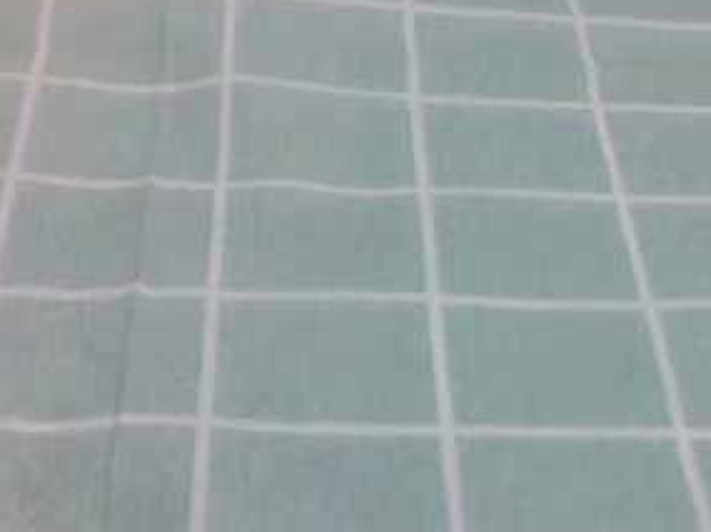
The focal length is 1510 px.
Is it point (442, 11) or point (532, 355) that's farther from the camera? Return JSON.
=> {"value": "point (442, 11)"}
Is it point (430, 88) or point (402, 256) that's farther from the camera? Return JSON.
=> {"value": "point (430, 88)"}
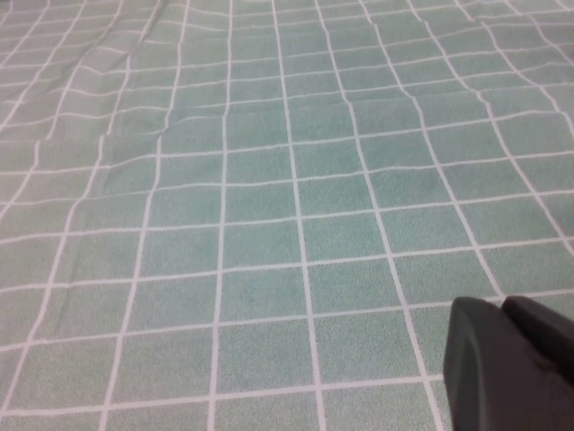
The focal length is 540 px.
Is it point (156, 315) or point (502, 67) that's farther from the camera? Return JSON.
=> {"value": "point (502, 67)"}
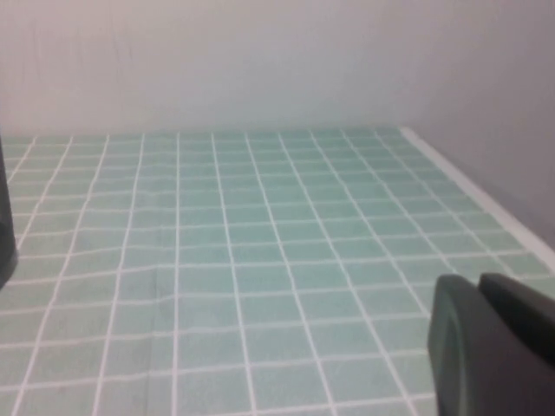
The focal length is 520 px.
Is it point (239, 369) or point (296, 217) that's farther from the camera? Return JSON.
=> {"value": "point (296, 217)"}
